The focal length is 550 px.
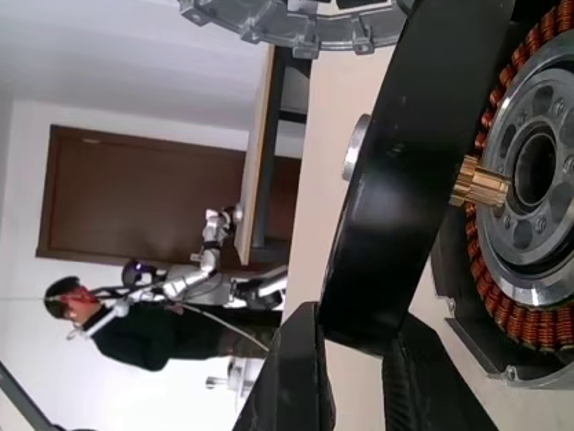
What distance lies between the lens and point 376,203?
7.4 cm

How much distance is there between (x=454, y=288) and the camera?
0.523ft

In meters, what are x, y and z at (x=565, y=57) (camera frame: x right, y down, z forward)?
(0.062, -0.035, 0.121)

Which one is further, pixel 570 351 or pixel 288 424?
pixel 570 351

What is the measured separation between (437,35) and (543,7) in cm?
8.0

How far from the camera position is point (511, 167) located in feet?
0.435

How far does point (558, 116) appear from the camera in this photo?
117mm

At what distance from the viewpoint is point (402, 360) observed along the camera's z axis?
7.5 cm

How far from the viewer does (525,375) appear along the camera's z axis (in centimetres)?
11.4

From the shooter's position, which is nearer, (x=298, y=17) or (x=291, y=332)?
(x=291, y=332)

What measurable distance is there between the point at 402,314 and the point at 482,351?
6.2 cm

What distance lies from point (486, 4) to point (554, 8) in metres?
0.069

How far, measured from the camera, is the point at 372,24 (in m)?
0.122

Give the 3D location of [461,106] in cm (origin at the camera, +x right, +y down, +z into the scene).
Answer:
(2.3, -1.5, 7.2)

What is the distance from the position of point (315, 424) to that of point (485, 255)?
90 mm

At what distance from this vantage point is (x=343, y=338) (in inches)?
3.25

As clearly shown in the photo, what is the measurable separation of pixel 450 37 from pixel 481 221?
7.8 centimetres

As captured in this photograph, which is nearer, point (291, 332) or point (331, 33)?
point (291, 332)

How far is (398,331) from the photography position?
0.080 m

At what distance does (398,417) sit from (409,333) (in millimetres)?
13

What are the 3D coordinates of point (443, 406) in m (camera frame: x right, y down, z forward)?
(0.020, 0.025, 0.069)
